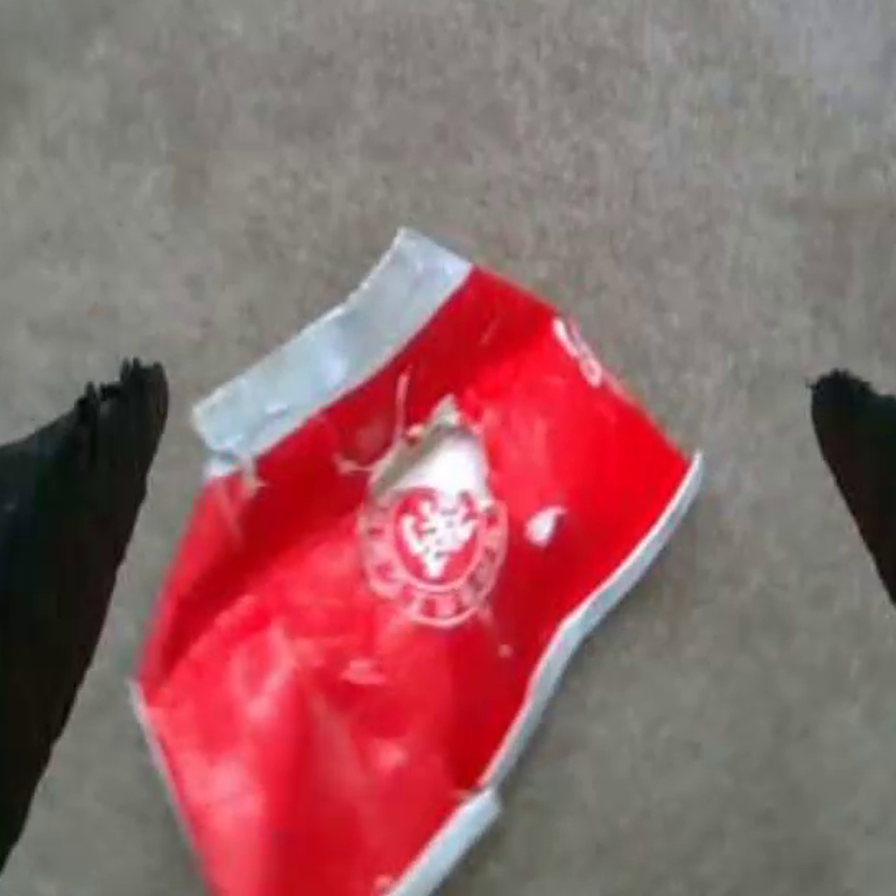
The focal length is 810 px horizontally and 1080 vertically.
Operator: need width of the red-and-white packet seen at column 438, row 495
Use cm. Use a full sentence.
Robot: The red-and-white packet seen at column 438, row 495 has a width of 9.7 cm.
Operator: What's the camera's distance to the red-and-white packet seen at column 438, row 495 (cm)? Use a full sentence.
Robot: The distance from the camera to the red-and-white packet seen at column 438, row 495 is 21.0 cm.
